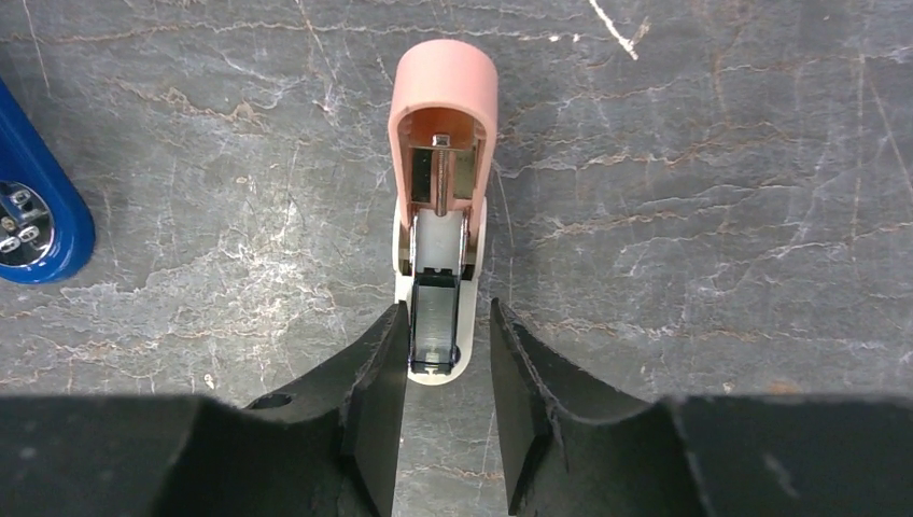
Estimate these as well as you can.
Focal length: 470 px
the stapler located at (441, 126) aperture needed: 26 millimeters.
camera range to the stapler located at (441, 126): 106 millimeters.
